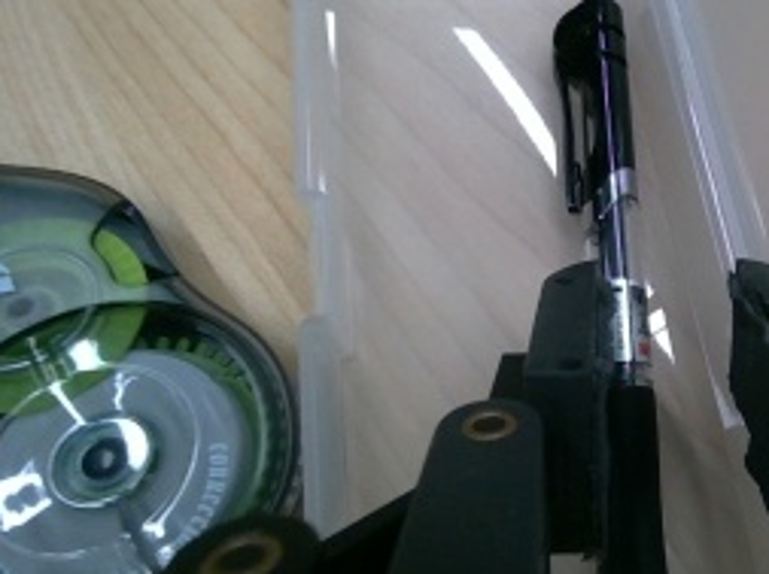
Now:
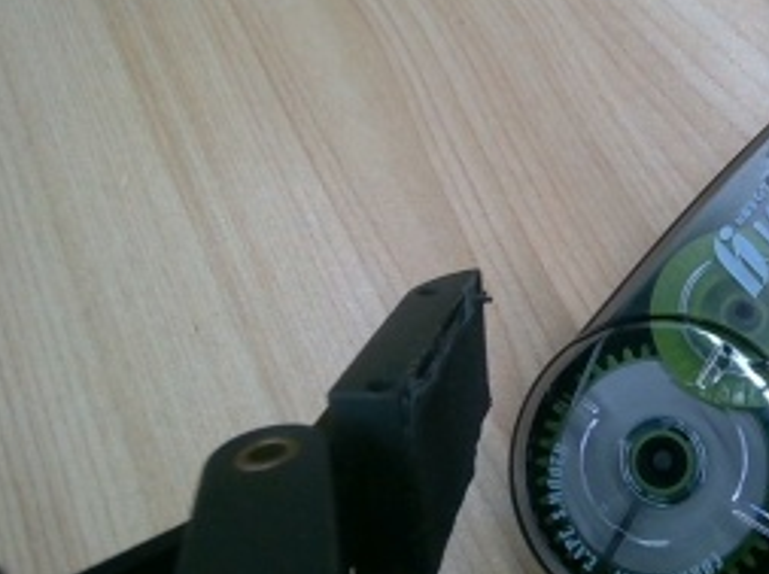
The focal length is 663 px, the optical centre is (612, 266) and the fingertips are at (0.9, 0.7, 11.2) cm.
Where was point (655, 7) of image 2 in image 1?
out of view
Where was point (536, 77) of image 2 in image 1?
out of view
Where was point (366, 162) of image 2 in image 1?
out of view
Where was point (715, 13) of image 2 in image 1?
[219, 7]
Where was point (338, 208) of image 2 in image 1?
out of view
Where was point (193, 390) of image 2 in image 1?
out of view
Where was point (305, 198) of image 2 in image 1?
out of view
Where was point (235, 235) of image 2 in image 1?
out of view
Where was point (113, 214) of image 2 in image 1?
out of view
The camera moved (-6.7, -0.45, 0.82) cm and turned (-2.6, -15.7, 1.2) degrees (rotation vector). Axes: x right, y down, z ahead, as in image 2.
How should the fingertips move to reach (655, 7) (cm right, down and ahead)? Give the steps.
In image 1: out of view, so can't triangulate
Estimated depth ≈ 14.7 cm
Right of the camera = (x - centre x) × depth / focal length = (655 - 612) × 14.7 / 663 = 1.0 cm
Down from the camera = (y - centre y) × depth / focal length = (7 - 266) × 14.7 / 663 = -5.7 cm
From the fingertips = (right, down, depth) - fingertips = (1.0, -5.7, 14.7) - (0.9, 0.7, 11.2) = (0.1, -6.4, 3.5) cm
If I closed now, would that point be between the fingertips? no
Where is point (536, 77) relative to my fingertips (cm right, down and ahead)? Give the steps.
In image 1: out of view, so can't triangulate
Estimated depth ≈ 14.3 cm
Right of the camera = (x - centre x) × depth / focal length = (536 - 612) × 14.3 / 663 = -1.6 cm
Down from the camera = (y - centre y) × depth / focal length = (77 - 266) × 14.3 / 663 = -4.1 cm
From the fingertips = (right, down, depth) - fingertips = (-1.6, -4.1, 14.3) - (0.9, 0.7, 11.2) = (-2.5, -4.8, 3.1) cm
If I closed now, would that point be between the fingertips? no
